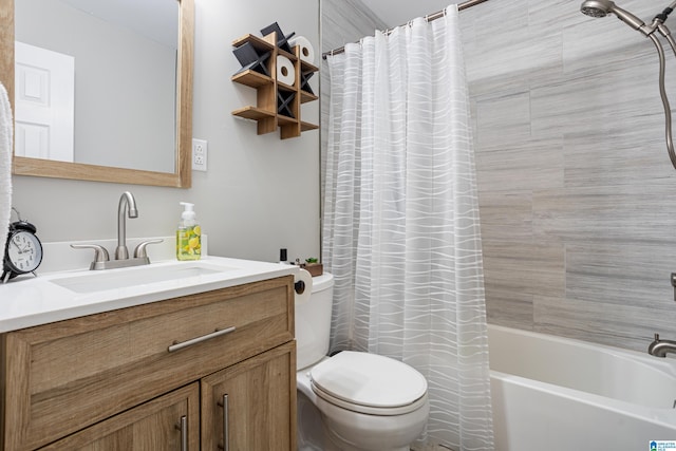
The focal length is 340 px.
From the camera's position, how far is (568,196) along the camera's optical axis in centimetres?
176

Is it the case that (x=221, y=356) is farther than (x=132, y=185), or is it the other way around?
(x=132, y=185)

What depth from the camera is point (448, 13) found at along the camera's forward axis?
1.37 meters

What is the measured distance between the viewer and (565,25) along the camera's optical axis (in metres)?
1.76

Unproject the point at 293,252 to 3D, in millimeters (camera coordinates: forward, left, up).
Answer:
(1753, 234, -143)

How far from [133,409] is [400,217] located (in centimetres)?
114

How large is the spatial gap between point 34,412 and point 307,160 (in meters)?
1.51

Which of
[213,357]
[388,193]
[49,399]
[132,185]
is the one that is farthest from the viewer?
[388,193]

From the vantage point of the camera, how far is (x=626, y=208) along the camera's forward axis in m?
1.62

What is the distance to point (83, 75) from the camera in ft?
3.33

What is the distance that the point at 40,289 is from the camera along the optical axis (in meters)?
0.69

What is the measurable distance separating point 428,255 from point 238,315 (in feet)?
2.82

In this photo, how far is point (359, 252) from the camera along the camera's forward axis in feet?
5.23

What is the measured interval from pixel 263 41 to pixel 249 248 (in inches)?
34.9

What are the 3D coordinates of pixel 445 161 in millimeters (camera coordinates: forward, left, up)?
(1354, -432, 260)

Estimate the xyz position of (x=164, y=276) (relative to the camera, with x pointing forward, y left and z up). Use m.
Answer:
(1.03, 0.53, -0.16)

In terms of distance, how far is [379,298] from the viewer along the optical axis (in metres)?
1.50

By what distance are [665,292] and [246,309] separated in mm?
1885

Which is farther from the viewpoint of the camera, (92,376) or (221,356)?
(221,356)

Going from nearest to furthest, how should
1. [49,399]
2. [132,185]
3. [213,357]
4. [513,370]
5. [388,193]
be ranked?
[49,399], [213,357], [132,185], [388,193], [513,370]

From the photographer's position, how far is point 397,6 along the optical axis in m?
2.24

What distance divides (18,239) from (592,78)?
2.38 m

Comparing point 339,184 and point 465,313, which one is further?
point 339,184
